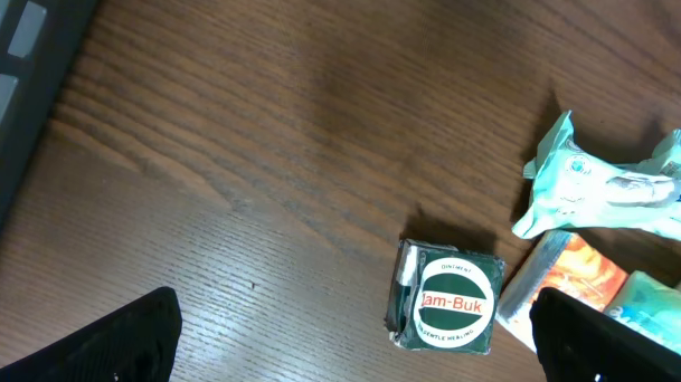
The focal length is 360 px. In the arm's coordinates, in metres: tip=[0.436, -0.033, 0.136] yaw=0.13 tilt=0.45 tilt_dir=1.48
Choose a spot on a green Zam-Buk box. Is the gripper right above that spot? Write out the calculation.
Green Zam-Buk box: pixel (445, 288)
Where the gripper would land: (327, 228)
Offset right in the image ≈ 0.069 m
Offset up in the image ≈ -0.032 m
Image right, in the arm's axes = (cos(yaw), sin(yaw)) = (cos(0.13), sin(0.13)) = (0.992, 0.130)
Image up, in the arm's axes = (-sin(yaw), cos(yaw)) = (-0.130, 0.992)
Move = offset right · image right + offset up · image up = 0.069 · (0.992, 0.130) + (-0.032) · (-0.130, 0.992) = (0.073, -0.023) m
Target = tip + move = (0.436, -0.033) + (0.073, -0.023) = (0.509, -0.056) m
Length of the move = √(0.073² + (-0.023)²) = 0.077 m
Lined up (within 0.02 m)? 0.077 ≥ 0.02, so no
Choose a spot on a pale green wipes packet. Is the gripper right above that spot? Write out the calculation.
Pale green wipes packet: pixel (589, 192)
Where the gripper would land: (327, 228)
Offset right in the image ≈ 0.153 m
Offset up in the image ≈ 0.026 m
Image right, in the arm's axes = (cos(yaw), sin(yaw)) = (cos(0.13), sin(0.13)) = (0.992, 0.130)
Image up, in the arm's axes = (-sin(yaw), cos(yaw)) = (-0.130, 0.992)
Move = offset right · image right + offset up · image up = 0.153 · (0.992, 0.130) + 0.026 · (-0.130, 0.992) = (0.148, 0.046) m
Target = tip + move = (0.436, -0.033) + (0.148, 0.046) = (0.584, 0.013) m
Length of the move = √(0.148² + 0.046²) = 0.155 m
Lined up (within 0.02 m)? 0.155 ≥ 0.02, so no
